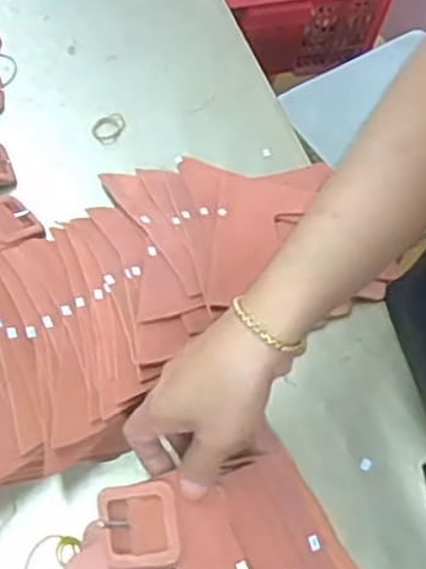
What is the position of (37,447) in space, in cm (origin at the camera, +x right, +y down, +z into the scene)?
(-11.4, 10.3, 48.6)

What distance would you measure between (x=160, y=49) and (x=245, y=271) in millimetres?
275

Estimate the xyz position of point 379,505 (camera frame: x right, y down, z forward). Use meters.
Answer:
(0.112, 0.147, 0.543)

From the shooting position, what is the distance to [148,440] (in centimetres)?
46.8

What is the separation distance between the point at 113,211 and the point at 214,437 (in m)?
0.24

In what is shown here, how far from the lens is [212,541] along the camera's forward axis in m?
0.47

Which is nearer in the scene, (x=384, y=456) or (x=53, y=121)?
(x=384, y=456)

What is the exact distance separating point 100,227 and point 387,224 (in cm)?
26.3

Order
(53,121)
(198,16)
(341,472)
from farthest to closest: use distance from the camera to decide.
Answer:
(198,16), (53,121), (341,472)

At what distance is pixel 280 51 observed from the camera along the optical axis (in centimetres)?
112.7

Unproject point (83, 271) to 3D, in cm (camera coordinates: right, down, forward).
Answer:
(-9.9, -1.1, 55.9)

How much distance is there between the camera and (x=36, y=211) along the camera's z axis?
60.3cm

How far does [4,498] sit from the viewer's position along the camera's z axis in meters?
0.52

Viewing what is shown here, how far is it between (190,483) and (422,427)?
199 mm

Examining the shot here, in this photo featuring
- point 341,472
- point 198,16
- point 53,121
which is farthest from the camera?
point 198,16

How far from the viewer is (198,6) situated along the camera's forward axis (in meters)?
0.75

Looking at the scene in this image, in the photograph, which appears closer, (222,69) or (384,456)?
(384,456)

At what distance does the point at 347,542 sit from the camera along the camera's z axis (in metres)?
0.53

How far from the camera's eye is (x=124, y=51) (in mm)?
701

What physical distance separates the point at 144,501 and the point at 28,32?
0.46 meters

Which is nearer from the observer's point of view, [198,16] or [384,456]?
[384,456]

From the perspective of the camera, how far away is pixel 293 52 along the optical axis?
1.14m

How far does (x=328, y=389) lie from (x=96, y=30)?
0.41 metres
